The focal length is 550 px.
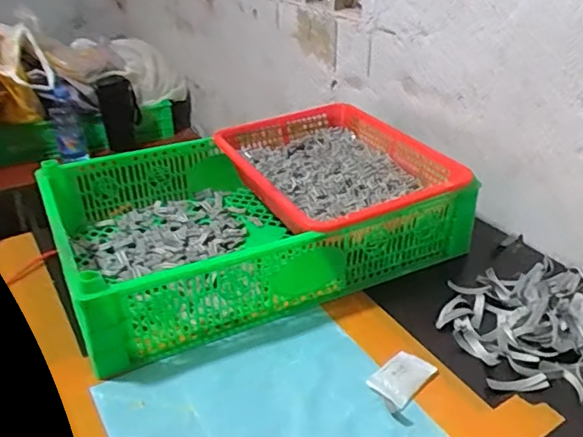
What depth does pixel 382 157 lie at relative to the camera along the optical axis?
765 millimetres

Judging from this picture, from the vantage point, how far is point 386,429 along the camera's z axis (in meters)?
0.477

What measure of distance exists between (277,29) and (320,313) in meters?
0.703

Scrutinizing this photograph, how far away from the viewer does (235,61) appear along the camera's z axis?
133.1 centimetres

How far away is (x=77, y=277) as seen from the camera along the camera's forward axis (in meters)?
0.476

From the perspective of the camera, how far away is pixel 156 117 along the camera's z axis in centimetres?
153.9

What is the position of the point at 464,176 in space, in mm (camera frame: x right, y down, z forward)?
(198, -48, 635)

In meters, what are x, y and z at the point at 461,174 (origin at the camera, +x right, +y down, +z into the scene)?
(0.196, -0.051, 0.638)

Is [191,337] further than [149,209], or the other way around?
[149,209]

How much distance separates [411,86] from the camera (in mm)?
834

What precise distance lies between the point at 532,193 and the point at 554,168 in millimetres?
50

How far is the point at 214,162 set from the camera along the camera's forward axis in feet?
2.556

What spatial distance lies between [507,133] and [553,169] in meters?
0.077

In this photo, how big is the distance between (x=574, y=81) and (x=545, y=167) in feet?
0.359

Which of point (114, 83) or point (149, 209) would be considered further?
point (114, 83)

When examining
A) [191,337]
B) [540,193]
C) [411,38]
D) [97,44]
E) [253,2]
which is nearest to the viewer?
[191,337]

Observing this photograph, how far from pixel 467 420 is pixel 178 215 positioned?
17.16 inches

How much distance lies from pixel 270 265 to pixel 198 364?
0.121 m

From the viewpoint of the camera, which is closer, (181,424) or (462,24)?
(181,424)

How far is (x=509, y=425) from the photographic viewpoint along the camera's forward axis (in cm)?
48.0

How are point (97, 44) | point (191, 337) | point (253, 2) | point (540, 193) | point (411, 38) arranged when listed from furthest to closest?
1. point (97, 44)
2. point (253, 2)
3. point (411, 38)
4. point (540, 193)
5. point (191, 337)

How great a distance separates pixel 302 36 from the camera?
1.072 meters

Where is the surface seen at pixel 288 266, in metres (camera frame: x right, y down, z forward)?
(-0.003, 0.051, 0.583)
